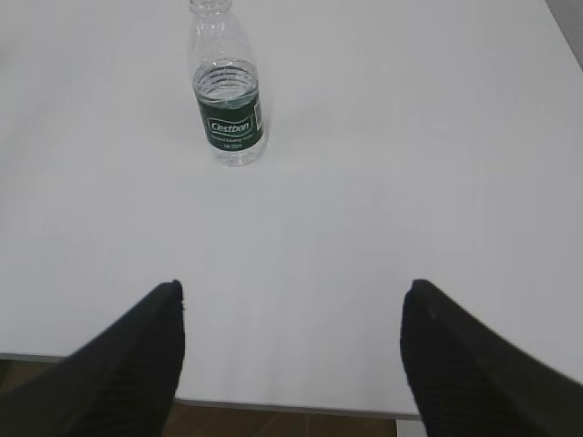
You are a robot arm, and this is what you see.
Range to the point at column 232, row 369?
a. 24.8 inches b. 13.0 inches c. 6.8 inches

b

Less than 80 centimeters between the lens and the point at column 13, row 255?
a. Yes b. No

a

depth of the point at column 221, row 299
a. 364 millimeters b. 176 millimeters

a

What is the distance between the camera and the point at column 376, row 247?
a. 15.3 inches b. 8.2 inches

a

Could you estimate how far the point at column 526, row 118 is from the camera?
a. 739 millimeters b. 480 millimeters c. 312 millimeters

b

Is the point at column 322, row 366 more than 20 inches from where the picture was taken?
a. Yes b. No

b

